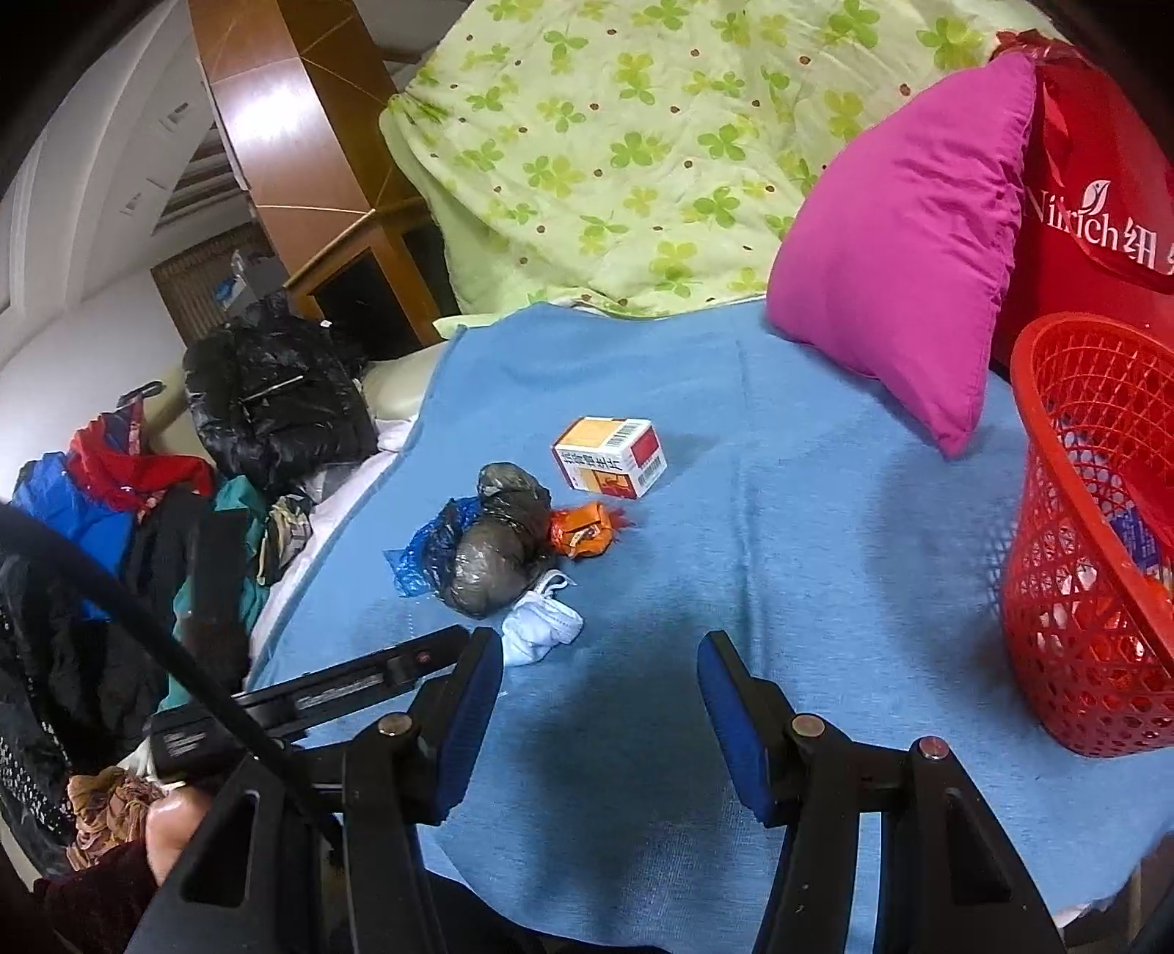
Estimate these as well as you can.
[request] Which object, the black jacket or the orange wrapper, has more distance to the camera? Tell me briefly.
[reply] Looks like the black jacket.
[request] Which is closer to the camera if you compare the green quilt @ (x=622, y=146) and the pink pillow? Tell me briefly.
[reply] The pink pillow is nearer.
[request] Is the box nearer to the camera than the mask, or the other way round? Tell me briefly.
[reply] Closer: the mask
